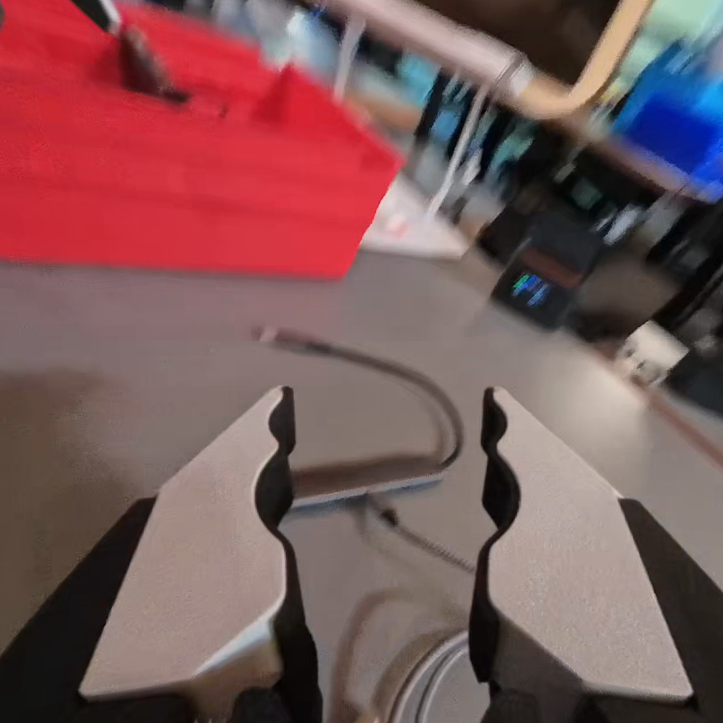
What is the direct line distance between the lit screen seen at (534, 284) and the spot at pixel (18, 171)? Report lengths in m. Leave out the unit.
0.392
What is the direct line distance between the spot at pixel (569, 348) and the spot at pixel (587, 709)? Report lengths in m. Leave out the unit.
0.464
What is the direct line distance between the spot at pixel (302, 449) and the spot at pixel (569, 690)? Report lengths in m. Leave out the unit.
0.215
